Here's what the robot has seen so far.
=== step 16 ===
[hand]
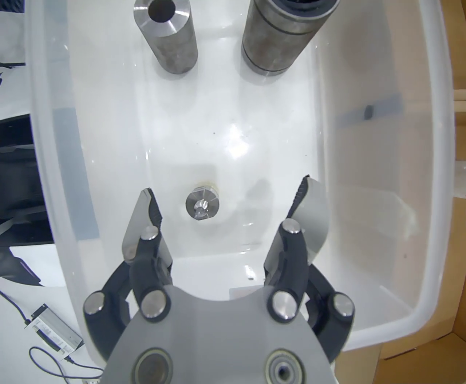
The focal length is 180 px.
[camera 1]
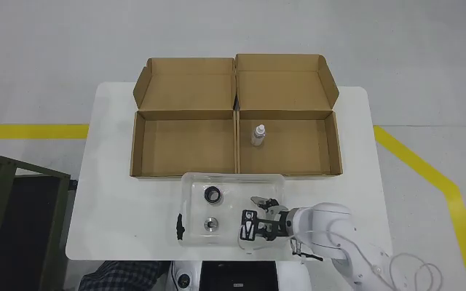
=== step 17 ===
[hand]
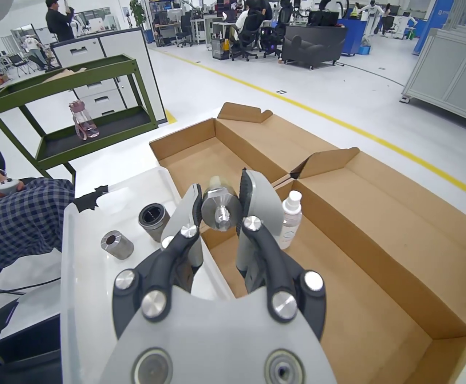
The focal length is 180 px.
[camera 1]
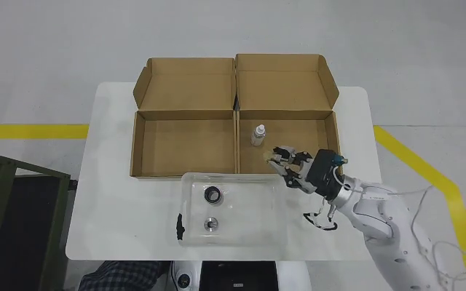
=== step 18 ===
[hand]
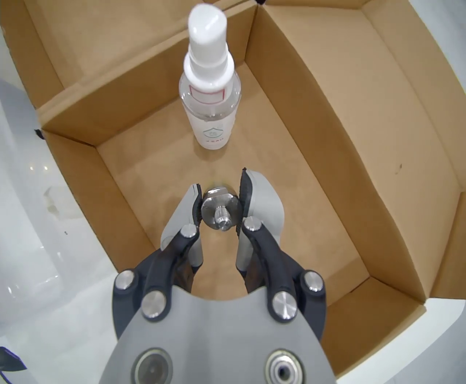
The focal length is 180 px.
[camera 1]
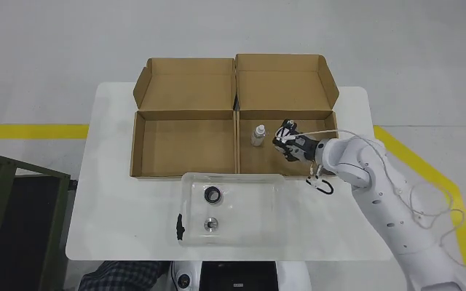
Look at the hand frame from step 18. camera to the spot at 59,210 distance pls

That's 12.2 centimeters.

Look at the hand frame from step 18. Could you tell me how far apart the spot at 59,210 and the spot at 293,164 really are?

Estimated: 22.0 centimeters.

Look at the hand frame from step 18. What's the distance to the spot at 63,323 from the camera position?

The camera is 19.3 centimeters from the spot at 63,323.

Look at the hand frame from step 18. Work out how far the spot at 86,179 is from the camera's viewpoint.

15.2 centimeters.

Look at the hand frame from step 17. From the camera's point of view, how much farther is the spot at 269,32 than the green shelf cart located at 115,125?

Approximately 237.7 centimeters.

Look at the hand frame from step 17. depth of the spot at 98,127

Approximately 109.7 centimeters.

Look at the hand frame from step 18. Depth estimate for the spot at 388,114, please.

Depth: 16.8 centimeters.

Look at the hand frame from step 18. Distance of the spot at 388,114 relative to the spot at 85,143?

Best guess: 32.0 centimeters.

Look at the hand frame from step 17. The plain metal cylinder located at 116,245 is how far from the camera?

30.3 centimeters, roughly.

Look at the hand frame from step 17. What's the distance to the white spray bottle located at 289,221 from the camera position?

It's 24.7 centimeters away.

